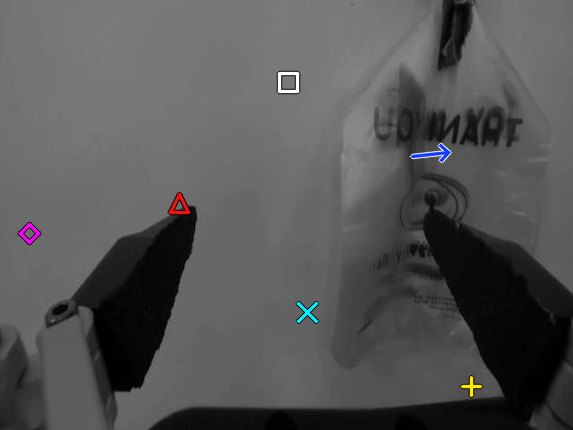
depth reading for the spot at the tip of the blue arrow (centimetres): 40
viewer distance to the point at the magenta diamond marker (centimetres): 39
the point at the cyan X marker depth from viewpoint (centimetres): 46
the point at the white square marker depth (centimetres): 37
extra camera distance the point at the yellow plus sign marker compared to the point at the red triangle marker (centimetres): 15
